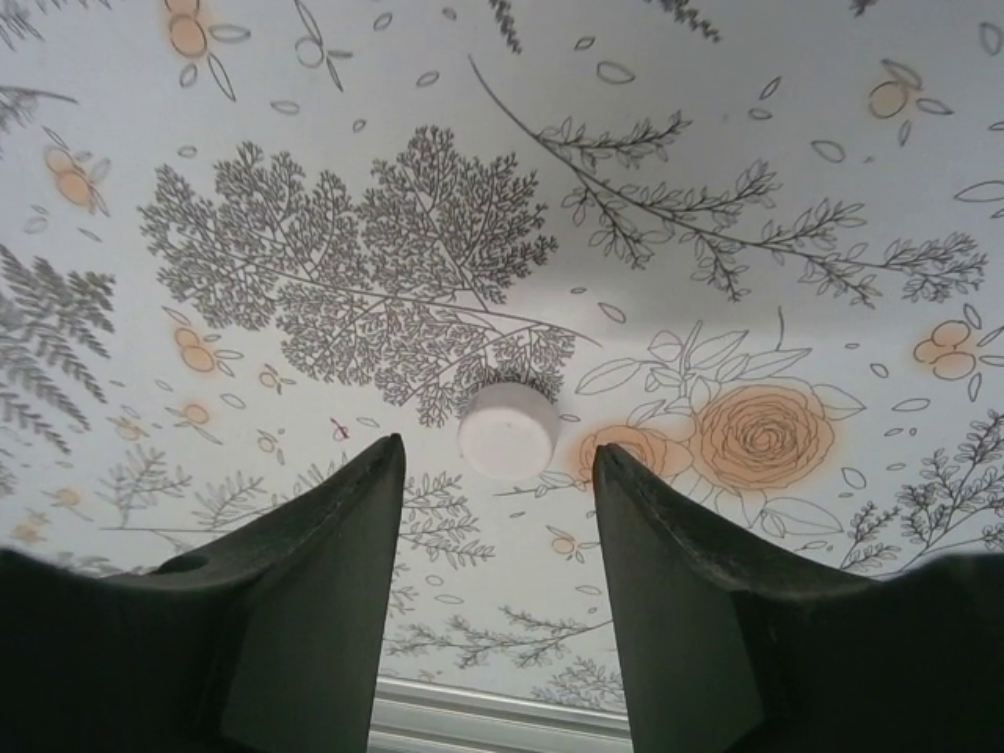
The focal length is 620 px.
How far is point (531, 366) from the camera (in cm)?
18.2
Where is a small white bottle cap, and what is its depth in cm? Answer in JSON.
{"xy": [505, 432], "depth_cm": 18.4}
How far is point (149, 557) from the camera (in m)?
0.264
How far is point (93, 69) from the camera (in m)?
0.159
